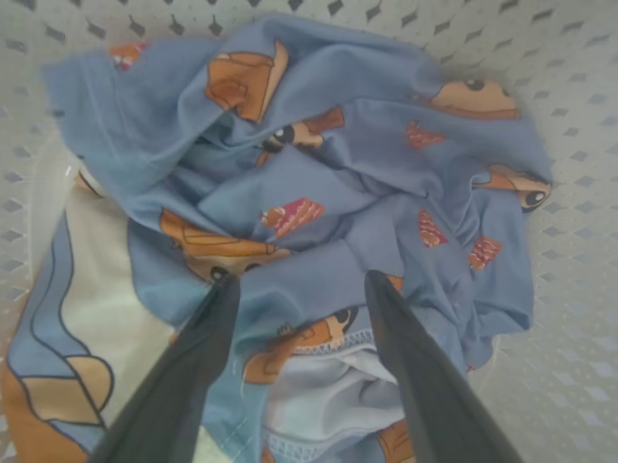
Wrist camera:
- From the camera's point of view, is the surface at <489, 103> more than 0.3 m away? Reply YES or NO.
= NO
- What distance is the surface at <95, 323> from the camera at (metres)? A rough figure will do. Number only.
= 0.12
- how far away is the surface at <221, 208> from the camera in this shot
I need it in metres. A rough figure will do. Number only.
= 0.11
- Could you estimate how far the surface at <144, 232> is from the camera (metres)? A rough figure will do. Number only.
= 0.12
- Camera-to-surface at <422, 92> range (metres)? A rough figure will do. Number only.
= 0.12
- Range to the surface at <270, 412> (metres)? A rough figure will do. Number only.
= 0.10
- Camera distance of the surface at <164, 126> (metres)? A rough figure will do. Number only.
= 0.09
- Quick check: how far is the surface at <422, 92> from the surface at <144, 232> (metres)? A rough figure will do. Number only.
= 0.12
